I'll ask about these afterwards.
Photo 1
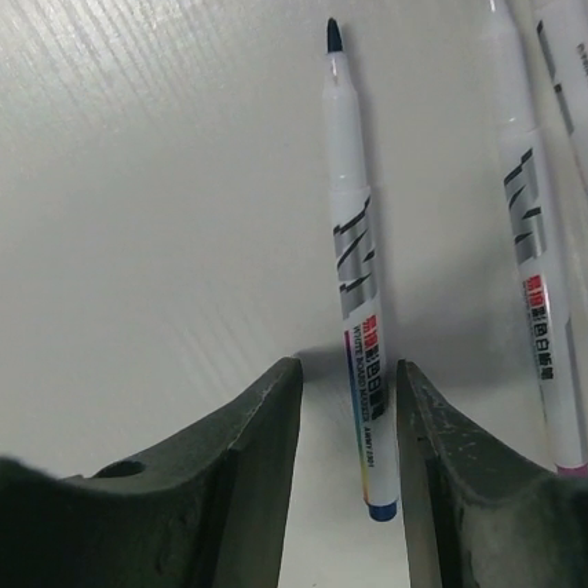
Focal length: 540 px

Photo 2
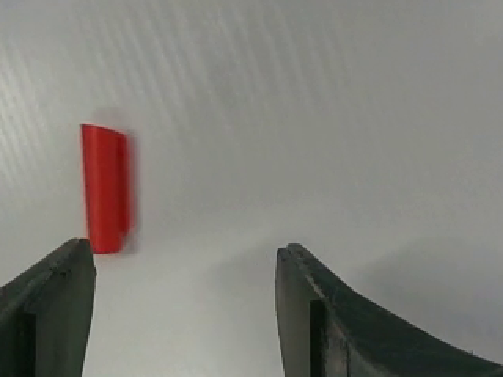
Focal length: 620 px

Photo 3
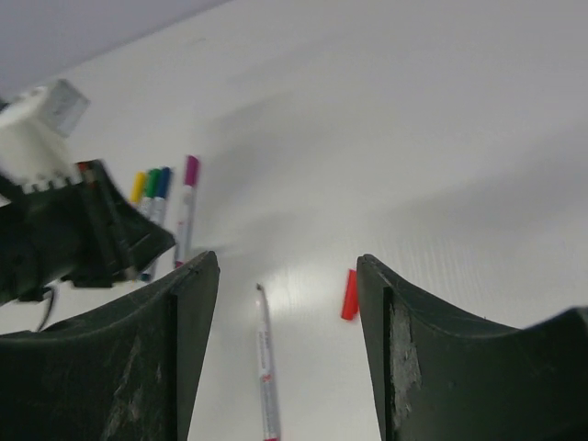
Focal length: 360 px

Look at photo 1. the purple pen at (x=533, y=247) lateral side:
right
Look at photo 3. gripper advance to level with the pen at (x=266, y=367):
15 millimeters
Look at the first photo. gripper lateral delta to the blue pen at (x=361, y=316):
left by 3 millimeters
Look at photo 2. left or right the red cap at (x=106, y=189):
left
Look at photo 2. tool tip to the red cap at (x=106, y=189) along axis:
41 millimeters
